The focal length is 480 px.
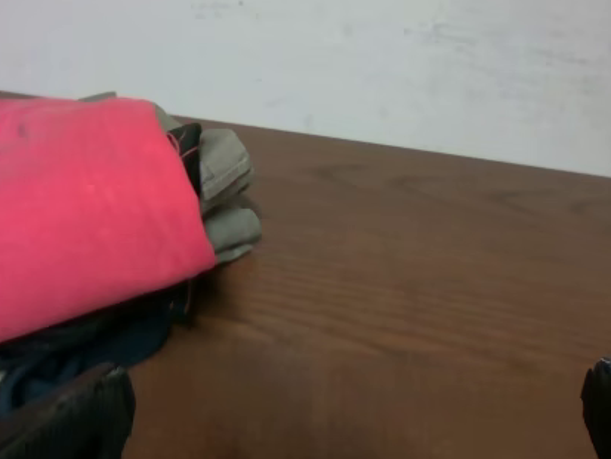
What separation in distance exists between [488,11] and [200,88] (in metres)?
0.345

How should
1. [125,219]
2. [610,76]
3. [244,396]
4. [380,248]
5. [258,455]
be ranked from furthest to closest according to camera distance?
[610,76] > [380,248] > [244,396] > [258,455] > [125,219]

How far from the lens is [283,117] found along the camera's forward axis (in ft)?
1.953

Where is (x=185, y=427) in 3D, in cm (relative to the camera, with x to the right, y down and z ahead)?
(-6.3, 10.6, 26.9)

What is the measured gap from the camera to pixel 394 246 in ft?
1.375

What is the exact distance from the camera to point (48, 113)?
0.266m

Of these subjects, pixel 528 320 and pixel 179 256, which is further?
pixel 528 320

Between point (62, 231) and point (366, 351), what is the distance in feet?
0.633

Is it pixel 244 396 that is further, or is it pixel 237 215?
pixel 237 215

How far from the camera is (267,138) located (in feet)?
1.908

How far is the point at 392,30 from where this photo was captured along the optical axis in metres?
0.523

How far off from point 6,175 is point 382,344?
233mm

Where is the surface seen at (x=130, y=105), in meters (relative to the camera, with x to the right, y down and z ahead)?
(-0.093, -0.067, 0.270)

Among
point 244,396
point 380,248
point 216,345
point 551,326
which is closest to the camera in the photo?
point 244,396

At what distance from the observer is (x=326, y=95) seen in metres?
0.573

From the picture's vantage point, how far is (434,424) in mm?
277

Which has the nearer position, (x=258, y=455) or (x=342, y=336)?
(x=258, y=455)

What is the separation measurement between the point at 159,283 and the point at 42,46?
1.604ft

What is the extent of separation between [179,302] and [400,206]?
0.806 ft

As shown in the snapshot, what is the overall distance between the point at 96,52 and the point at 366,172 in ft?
1.147

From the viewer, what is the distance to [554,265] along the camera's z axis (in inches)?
16.25

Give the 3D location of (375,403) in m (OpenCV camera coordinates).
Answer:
(0.042, 0.104, 0.286)

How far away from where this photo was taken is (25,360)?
249 mm
